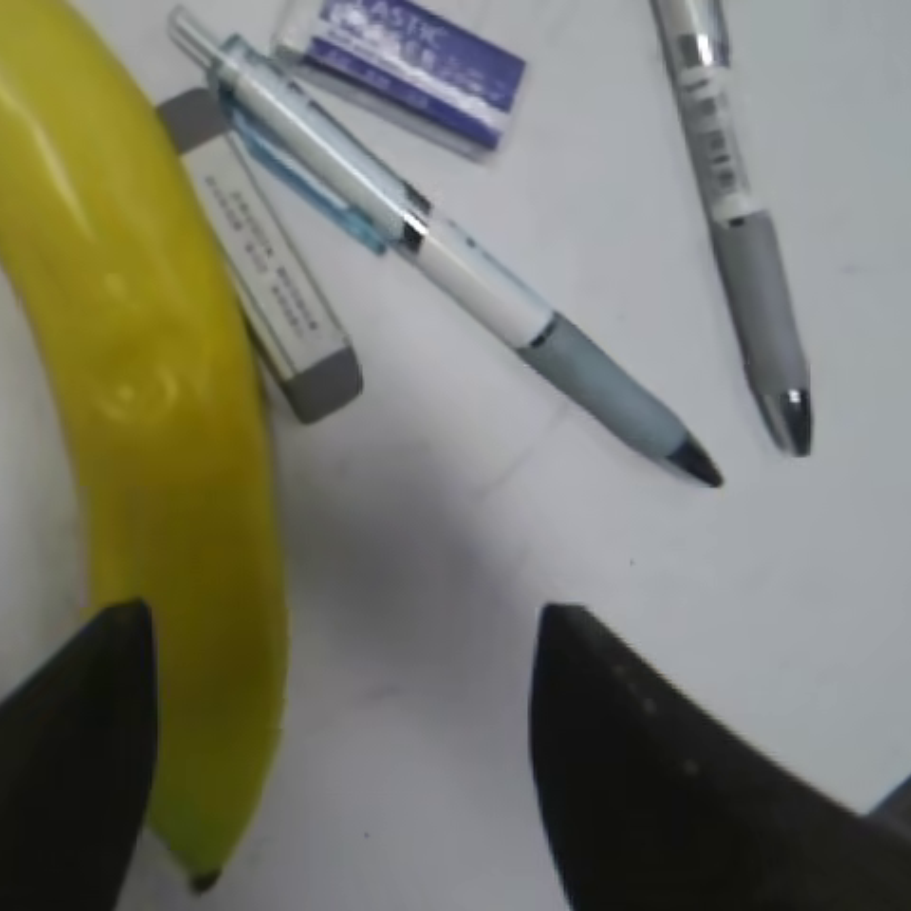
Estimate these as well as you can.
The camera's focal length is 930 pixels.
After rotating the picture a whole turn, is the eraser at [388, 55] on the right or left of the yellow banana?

right

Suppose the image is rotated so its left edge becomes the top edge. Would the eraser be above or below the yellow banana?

below

